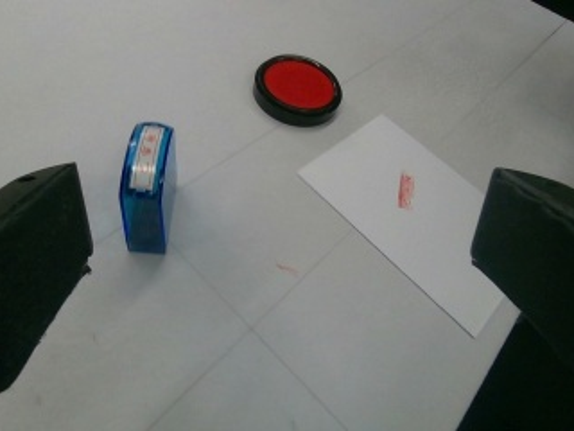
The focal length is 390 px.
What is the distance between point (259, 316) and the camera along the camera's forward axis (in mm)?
205

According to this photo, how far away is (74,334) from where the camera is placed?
0.18 meters

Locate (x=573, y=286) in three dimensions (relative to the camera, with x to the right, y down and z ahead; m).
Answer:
(0.047, 0.012, 0.068)

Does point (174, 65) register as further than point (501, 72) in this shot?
No

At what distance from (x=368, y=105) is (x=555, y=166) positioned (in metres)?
0.16

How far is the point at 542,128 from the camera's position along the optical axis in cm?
36.7

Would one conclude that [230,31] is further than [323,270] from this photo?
Yes

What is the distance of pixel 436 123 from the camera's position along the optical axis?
1.096 ft

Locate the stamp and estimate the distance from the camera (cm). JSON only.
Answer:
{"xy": [147, 187], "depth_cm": 17.1}

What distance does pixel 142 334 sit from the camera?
0.606 feet

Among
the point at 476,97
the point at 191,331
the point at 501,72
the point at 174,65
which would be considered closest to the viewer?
the point at 191,331

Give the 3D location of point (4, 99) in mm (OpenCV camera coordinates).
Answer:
(-187, -77, 239)

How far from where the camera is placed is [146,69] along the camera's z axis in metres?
0.29

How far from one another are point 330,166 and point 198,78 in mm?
124

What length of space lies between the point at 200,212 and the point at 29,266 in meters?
0.17

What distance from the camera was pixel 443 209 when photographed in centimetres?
28.1

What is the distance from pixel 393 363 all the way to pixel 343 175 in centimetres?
12.6

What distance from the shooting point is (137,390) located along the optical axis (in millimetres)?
171
